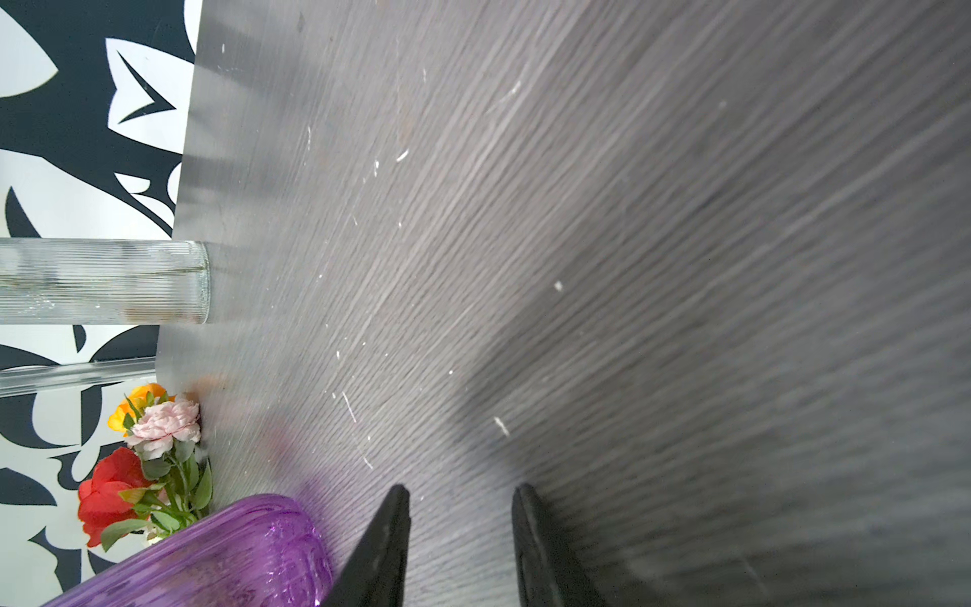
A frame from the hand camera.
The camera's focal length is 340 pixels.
What is the separation between the fingertips and the purple vase at (x=247, y=557)? Roughly is fine. 6 inches
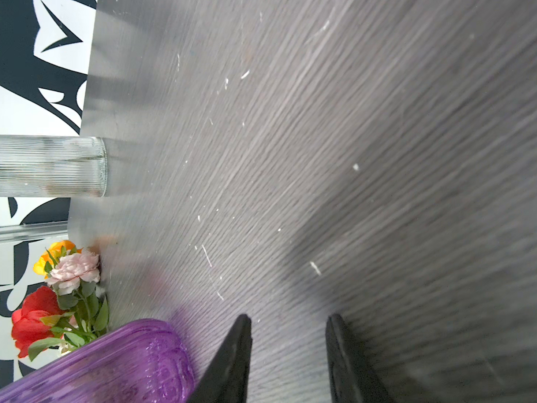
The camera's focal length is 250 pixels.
What is the separation between the fingertips and the purple vase at (x=134, y=365)? Roughly is fine. 6 inches
